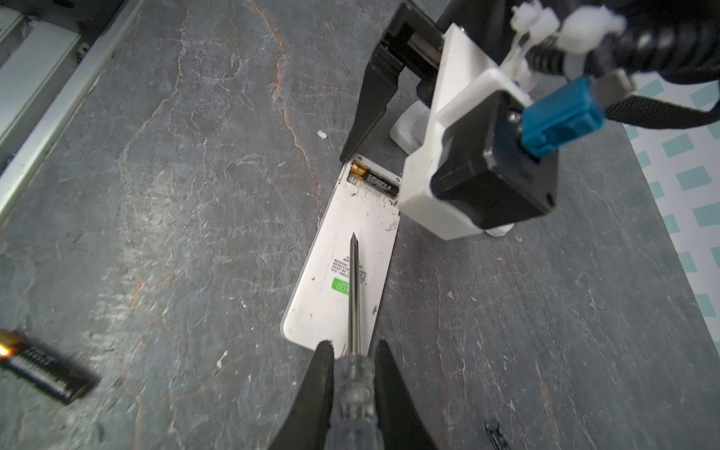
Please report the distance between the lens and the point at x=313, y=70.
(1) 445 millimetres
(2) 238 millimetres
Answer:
(2)
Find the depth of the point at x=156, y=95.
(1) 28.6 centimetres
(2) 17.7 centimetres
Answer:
(2)
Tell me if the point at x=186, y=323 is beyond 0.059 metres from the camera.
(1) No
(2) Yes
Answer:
(2)
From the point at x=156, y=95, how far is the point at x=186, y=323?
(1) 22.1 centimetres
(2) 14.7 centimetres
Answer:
(2)
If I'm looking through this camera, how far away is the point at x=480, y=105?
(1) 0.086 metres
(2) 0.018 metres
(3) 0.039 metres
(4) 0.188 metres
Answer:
(1)
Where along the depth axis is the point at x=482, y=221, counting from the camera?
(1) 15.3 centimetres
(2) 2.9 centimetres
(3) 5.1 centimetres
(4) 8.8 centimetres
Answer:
(4)
